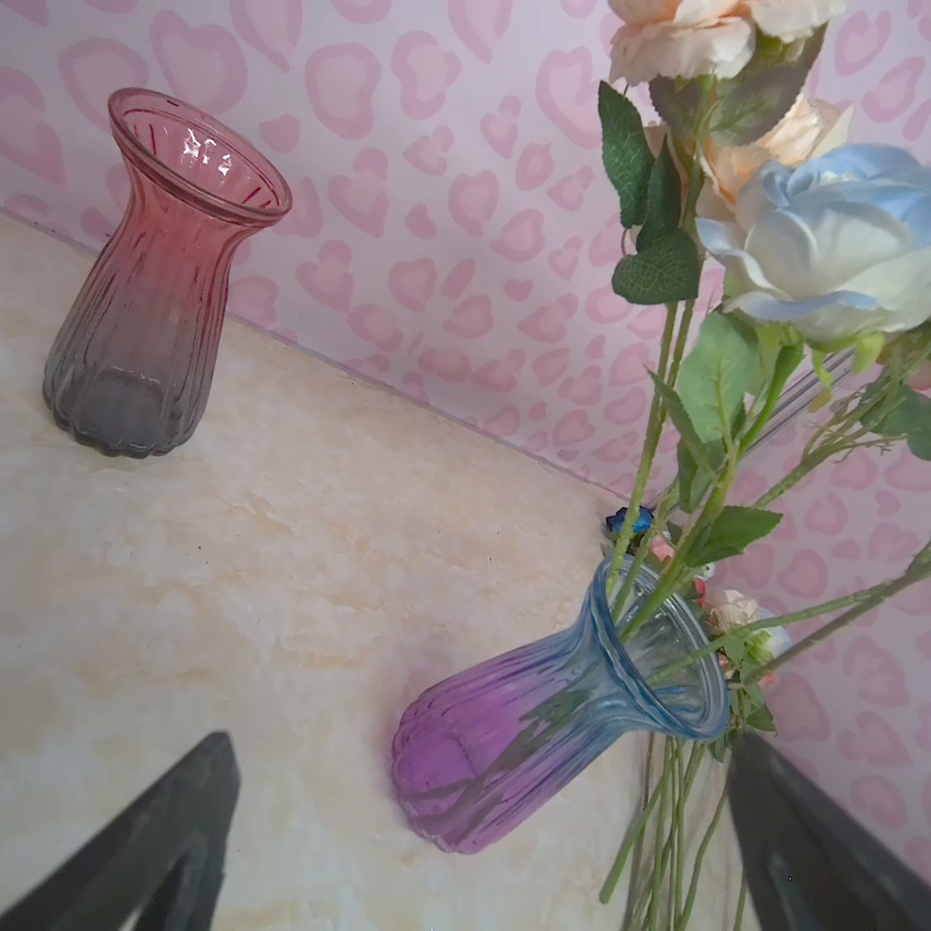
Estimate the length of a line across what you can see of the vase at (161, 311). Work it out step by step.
Real size ≈ 22.7 cm
Edges: (127, 455), (208, 116)
Size in the image = sqrt((208 - 127)^2 + (455 - 116)^2) = 349 px
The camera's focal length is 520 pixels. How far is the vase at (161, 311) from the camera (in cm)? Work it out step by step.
Distance = focal length * real size / size in the image = 520 * 22.7 / 349 = 33.8 cm
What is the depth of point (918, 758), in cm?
65.4
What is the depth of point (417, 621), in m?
0.476
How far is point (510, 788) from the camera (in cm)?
32.1
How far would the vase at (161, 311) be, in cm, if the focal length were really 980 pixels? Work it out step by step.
Distance = focal length * real size / size in the image = 980 * 22.7 / 349 = 63.7 cm
